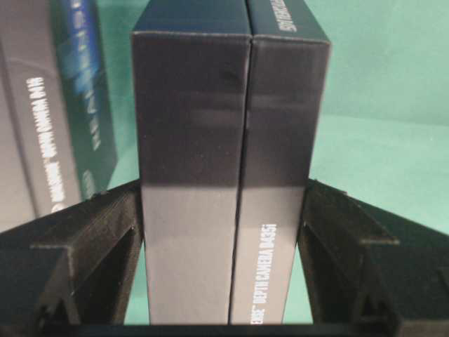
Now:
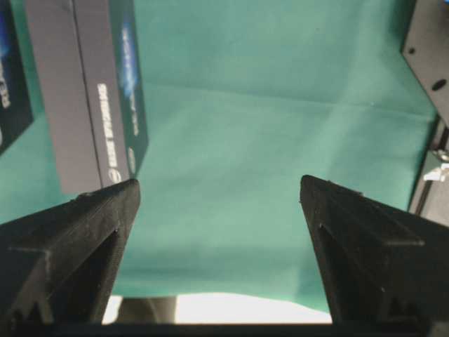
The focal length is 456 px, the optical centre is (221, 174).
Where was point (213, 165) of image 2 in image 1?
hidden
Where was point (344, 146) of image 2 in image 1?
out of view
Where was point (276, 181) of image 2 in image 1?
hidden
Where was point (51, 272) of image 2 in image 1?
on the gripper
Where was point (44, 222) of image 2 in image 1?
on the gripper
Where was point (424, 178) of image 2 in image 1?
out of view
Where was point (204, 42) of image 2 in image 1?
[354, 51]
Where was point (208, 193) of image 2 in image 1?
hidden
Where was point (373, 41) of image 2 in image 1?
out of view
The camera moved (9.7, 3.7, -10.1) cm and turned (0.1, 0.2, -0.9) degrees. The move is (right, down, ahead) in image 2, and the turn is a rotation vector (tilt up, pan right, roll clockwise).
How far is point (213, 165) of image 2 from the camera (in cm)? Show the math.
Same point in image 1: hidden, so can't triangulate
Estimated depth ≈ 43.1 cm
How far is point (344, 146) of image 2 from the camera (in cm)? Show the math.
Same point in image 1: out of view, so can't triangulate
Estimated depth ≈ 42.2 cm
